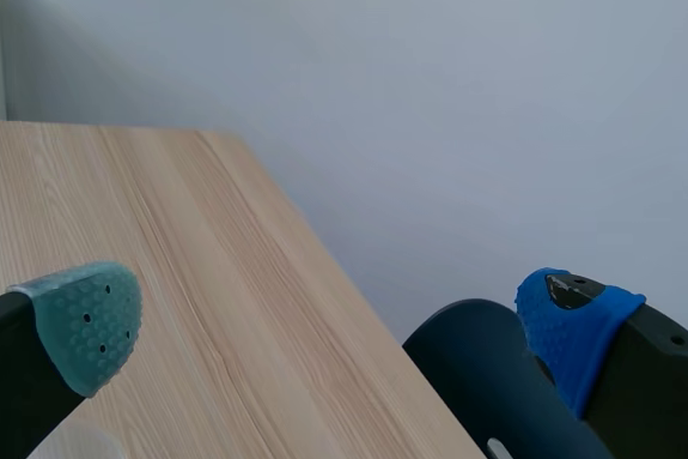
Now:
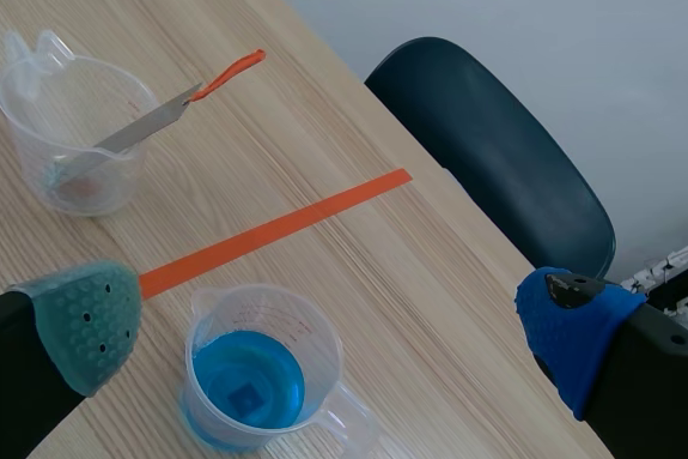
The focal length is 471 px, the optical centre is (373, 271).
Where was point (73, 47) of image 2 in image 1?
hidden
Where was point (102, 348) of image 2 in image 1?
on the gripper
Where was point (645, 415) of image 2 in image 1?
on the gripper
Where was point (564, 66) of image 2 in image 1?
[637, 285]
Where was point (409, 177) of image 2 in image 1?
out of view
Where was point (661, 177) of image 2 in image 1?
out of view
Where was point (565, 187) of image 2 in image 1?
out of view
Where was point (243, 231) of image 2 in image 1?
out of view
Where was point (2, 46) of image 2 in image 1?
hidden
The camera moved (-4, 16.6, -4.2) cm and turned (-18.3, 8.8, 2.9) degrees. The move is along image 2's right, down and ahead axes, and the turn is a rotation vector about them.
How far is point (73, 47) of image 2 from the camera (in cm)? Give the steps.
Same point in image 1: hidden, so can't triangulate
Depth by eye ≈ 44.3 cm
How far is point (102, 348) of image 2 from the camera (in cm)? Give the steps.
Same point in image 1: it moves with the camera, so can't triangulate
Depth by eye ≈ 9.5 cm
